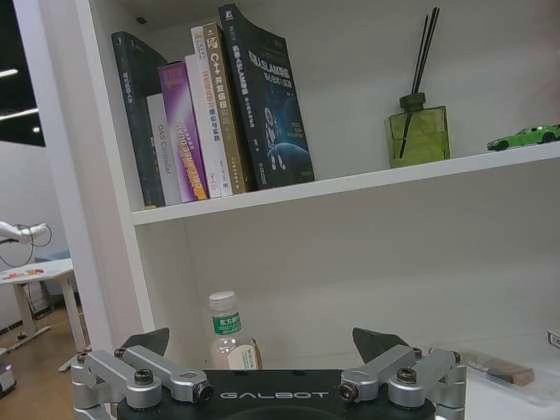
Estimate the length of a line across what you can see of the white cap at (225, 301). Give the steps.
Real span ~ 4.0 cm
Opposite edges: (209, 301), (236, 301)
Span in the image = 236 - 209 = 27 px
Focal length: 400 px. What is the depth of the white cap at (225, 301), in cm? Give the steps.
Depth = focal length * real span / span in the image = 400 * 4.0 / 27 = 59.3 cm
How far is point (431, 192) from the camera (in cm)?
71.4
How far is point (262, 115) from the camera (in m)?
0.571
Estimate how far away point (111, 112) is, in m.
0.531
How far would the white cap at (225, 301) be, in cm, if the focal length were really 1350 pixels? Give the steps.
Depth = focal length * real span / span in the image = 1350 * 4.0 / 27 = 200.0 cm
